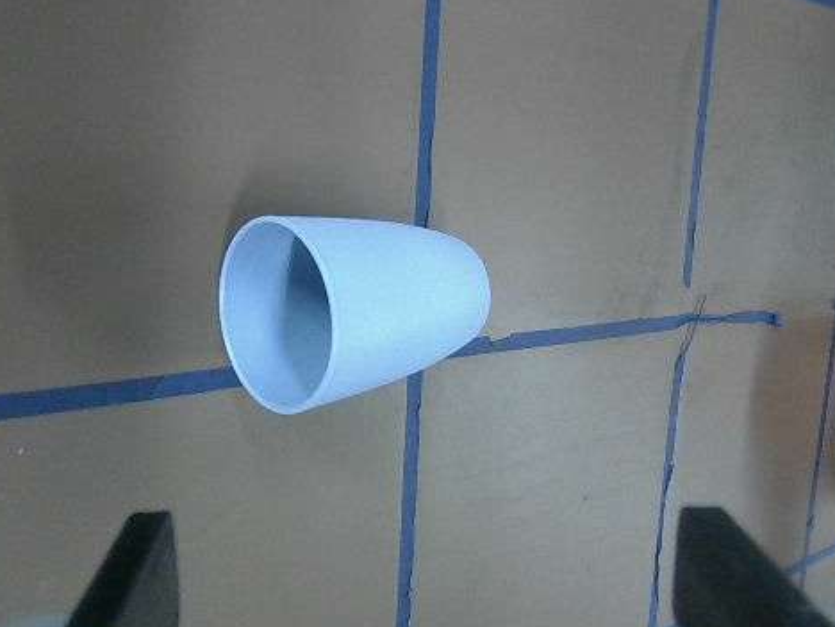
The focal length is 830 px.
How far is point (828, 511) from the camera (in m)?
0.692
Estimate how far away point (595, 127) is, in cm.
42.9
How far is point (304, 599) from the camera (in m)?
0.341
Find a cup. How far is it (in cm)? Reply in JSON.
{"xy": [336, 306], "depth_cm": 27.0}
